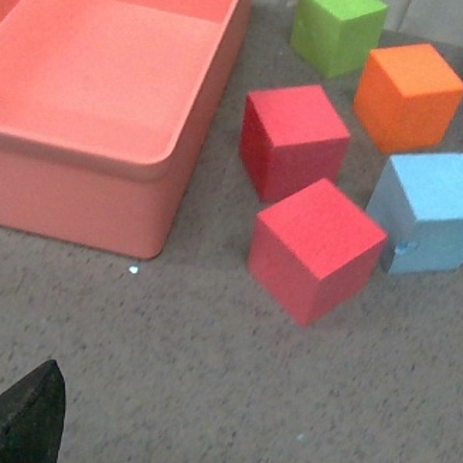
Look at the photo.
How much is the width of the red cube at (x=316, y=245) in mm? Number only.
78

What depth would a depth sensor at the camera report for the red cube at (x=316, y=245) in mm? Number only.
335

